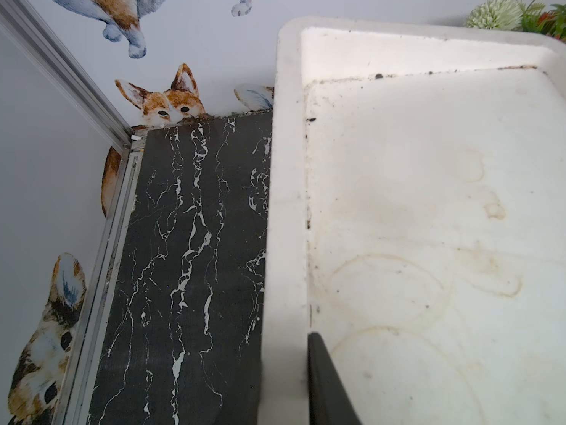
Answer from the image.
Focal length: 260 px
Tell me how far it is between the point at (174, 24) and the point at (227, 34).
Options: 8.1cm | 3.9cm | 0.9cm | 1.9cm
8.1cm
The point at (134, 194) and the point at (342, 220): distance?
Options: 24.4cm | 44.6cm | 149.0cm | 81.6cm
44.6cm
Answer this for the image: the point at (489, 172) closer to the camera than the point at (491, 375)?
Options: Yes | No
No
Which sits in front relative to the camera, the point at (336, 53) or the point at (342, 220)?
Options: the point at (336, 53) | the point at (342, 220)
the point at (342, 220)
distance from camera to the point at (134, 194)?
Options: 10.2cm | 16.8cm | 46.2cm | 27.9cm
46.2cm
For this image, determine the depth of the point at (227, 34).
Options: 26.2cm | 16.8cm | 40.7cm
40.7cm
